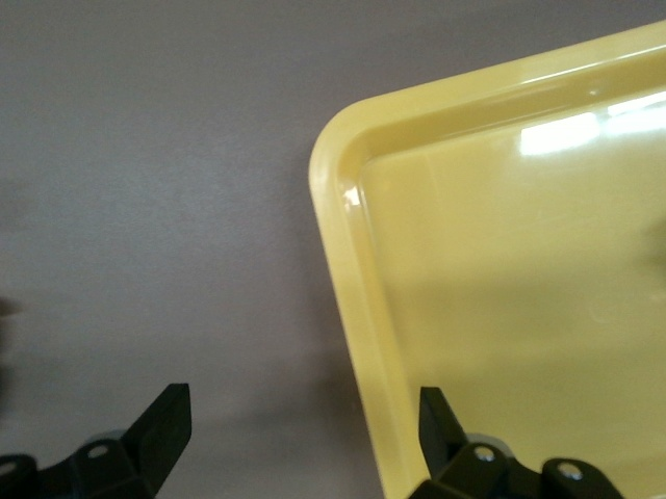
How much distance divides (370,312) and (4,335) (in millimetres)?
224

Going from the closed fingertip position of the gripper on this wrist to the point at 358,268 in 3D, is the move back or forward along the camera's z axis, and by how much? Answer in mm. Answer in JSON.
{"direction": "forward", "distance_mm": 32}

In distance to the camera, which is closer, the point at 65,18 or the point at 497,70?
the point at 497,70

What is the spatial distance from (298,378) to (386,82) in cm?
17.4

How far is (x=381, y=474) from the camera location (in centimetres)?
19.9

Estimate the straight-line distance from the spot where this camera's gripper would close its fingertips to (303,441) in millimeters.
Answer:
85

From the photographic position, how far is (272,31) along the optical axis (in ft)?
0.740

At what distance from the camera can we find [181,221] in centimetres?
23.3

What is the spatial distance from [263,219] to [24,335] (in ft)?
0.537

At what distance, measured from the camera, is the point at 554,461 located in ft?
0.334

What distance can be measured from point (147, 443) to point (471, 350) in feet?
0.552

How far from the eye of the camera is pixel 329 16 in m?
0.223

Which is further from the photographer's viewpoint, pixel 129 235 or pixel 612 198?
pixel 129 235

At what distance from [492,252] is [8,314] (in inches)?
11.32

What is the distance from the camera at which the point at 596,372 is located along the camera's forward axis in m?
0.218

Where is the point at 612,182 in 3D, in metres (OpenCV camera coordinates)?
(0.148, -0.037, 0.214)

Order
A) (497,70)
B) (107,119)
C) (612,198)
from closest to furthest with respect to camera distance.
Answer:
(497,70)
(612,198)
(107,119)

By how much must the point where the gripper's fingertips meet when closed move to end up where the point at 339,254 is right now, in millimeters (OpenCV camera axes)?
(13, -58, 32)

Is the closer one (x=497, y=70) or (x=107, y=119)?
(x=497, y=70)

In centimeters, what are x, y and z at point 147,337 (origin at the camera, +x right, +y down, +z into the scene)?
(-11.1, 5.1, 23.7)

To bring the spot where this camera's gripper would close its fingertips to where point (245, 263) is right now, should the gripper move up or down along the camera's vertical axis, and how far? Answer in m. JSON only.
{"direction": "up", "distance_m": 0.053}

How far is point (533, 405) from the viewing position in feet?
0.726

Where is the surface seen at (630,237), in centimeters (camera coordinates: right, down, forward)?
(15.8, -0.7, 21.4)

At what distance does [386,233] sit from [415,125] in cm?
5.9

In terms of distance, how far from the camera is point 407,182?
0.726 ft

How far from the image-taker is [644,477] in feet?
0.718

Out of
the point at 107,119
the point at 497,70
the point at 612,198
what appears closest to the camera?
the point at 497,70
